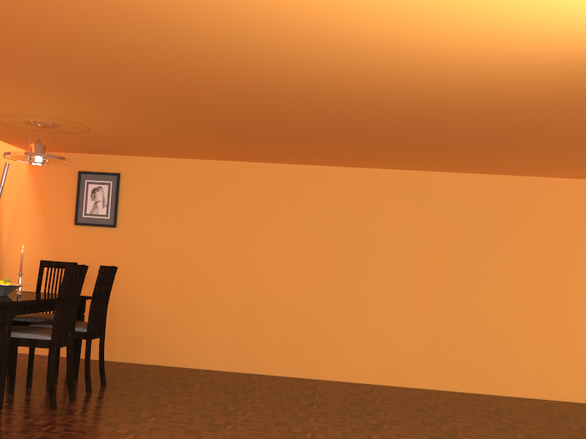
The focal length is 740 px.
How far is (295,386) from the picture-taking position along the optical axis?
5420 millimetres

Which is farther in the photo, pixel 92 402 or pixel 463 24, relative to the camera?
pixel 92 402

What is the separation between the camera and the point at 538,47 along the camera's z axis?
2.75m

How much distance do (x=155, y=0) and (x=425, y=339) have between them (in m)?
4.08

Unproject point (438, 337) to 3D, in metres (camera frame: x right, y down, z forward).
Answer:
(1.13, 0.93, 5.85)

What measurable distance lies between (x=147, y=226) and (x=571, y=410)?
11.5 ft

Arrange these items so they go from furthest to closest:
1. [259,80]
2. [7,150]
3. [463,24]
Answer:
[7,150], [259,80], [463,24]

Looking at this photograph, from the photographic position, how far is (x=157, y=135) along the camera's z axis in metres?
5.05

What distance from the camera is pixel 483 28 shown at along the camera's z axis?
2.57 meters

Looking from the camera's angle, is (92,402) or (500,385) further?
(500,385)

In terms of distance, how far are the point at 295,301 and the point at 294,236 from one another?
20.6 inches

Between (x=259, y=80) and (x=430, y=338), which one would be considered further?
(x=430, y=338)

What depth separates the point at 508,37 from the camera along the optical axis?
8.70ft

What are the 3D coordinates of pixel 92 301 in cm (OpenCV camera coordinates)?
(-127, 52, 458)

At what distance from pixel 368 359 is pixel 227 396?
58.3 inches

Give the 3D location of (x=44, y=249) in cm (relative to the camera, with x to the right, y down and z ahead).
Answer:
(-209, 25, 611)

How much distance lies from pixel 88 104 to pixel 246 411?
79.1 inches

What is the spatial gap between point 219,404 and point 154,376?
1.04 m

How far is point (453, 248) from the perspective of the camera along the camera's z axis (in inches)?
232

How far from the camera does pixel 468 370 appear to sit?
5.82m

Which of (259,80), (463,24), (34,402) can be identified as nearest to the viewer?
(463,24)

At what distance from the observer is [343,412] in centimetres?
455

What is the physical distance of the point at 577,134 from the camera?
422cm
